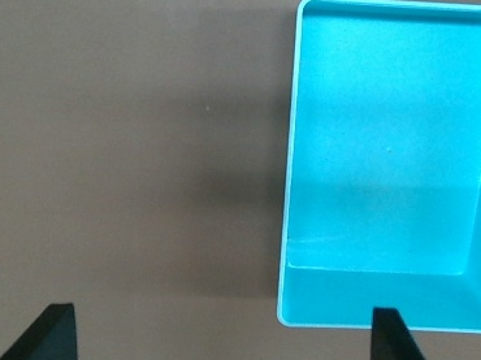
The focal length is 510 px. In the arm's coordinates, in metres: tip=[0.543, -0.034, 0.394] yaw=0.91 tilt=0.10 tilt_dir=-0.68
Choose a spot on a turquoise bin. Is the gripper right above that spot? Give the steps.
Turquoise bin: pixel (424, 103)
Where the gripper would land: (248, 115)
Gap right in the image ≈ 0.192 m
Gap up in the image ≈ 0.011 m
Image right, in the arm's axes = (cos(yaw), sin(yaw)) = (cos(0.91), sin(0.91)) = (0.614, 0.790)
Image up, in the arm's axes = (-sin(yaw), cos(yaw)) = (-0.790, 0.614)
Move = gap right × image right + gap up × image up = 0.192 × (0.614, 0.790) + 0.011 × (-0.790, 0.614) = (0.109, 0.158) m
Goal = tip + move = (0.543, -0.034) + (0.109, 0.158) = (0.652, 0.124) m
Distance to move = √(0.109² + 0.158²) = 0.192 m
Lined up (within 0.02 m)? 0.192 ≥ 0.02, so no
